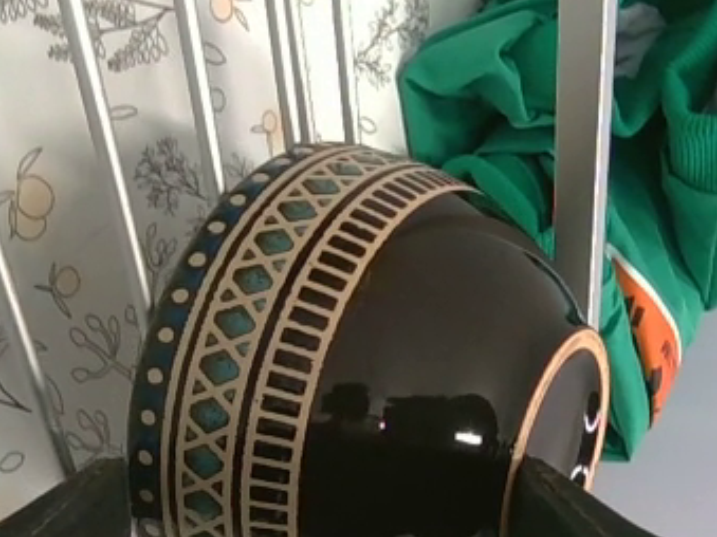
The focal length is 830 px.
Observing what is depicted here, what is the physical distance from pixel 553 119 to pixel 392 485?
7.77 inches

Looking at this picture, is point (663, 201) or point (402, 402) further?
point (663, 201)

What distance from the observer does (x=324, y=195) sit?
0.467ft

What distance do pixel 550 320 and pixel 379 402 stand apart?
0.129 ft

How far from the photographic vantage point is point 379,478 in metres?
0.126

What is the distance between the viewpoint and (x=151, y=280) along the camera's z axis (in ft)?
0.670

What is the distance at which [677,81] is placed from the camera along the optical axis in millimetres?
267

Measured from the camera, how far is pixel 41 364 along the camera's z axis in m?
0.179

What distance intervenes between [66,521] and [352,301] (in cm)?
5.3

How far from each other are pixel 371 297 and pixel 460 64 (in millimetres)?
173

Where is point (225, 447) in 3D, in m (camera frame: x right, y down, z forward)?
(-0.021, 0.027, 0.125)

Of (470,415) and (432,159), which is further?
(432,159)

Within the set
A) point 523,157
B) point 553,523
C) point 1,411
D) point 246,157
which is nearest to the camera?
point 553,523

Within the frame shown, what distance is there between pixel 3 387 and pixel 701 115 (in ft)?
0.690

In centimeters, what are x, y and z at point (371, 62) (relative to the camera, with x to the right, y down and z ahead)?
(0.4, -6.6, 27.7)

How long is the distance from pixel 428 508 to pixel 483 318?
3.2cm

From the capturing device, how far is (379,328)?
13.0 centimetres

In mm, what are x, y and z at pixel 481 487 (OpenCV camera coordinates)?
(20, 35, 132)

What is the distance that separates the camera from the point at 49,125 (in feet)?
0.572

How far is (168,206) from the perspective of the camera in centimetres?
20.7

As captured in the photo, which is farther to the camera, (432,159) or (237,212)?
(432,159)

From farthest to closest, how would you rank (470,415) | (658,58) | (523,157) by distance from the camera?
(523,157) > (658,58) > (470,415)

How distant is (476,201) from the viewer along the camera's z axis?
16.0 cm
